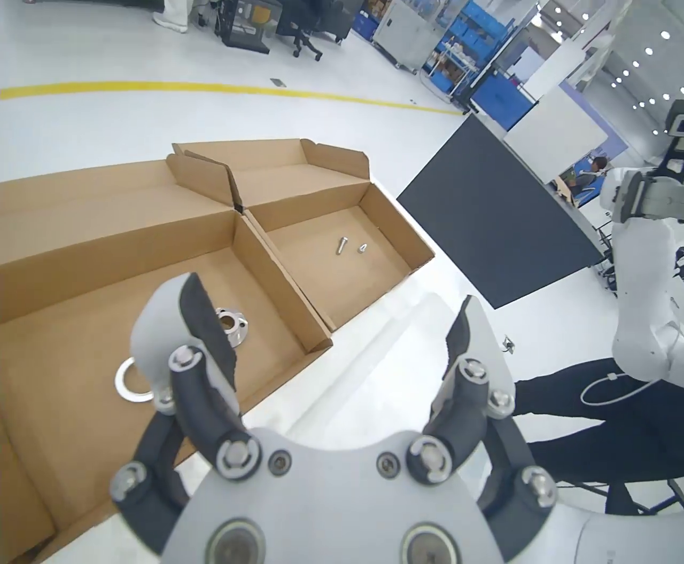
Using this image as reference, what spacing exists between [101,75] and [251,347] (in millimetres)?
2108

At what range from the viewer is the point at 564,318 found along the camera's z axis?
2763mm

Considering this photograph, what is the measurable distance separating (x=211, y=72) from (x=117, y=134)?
43.46 inches

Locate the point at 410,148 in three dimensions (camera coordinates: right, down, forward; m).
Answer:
(0.927, -1.656, 3.028)

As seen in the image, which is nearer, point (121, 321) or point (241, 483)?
point (241, 483)

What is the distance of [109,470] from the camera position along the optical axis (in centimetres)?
21.4

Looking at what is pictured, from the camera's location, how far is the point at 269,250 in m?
0.340

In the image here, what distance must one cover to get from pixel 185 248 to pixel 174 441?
313mm

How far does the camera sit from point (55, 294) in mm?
252

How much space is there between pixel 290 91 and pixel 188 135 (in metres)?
1.342

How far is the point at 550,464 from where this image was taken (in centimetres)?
82.9

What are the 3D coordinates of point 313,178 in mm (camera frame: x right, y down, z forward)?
(-41, -223, 528)

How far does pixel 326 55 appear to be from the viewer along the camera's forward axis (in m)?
3.292

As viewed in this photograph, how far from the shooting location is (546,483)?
6.1 centimetres

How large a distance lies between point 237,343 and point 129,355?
0.372ft

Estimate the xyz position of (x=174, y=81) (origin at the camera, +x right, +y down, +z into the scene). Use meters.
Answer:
(-1.074, -1.378, 1.622)

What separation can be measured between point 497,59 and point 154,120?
6690 millimetres

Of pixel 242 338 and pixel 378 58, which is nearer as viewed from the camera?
pixel 242 338

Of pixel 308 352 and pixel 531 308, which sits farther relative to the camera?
pixel 531 308

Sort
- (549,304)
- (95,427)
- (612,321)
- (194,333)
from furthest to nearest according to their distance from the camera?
1. (612,321)
2. (549,304)
3. (95,427)
4. (194,333)

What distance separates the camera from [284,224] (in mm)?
456

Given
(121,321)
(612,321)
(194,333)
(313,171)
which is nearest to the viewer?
(194,333)

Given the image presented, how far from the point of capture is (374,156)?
2.463 metres
